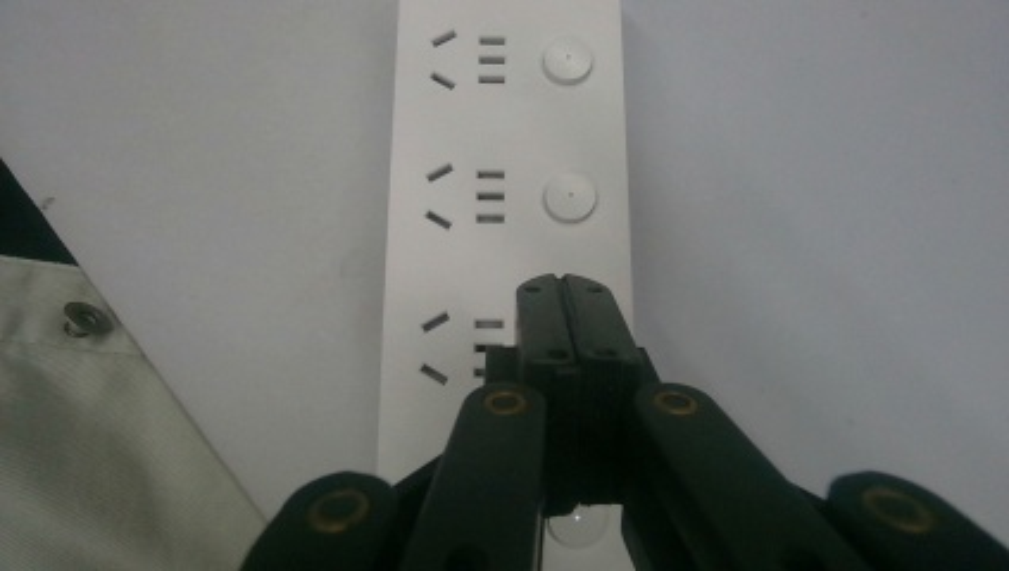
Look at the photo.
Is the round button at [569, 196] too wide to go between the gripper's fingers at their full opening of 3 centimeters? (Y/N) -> N.
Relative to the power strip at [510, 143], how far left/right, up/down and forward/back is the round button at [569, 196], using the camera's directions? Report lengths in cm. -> right: 1.6, down: 1.6, back: 0.3
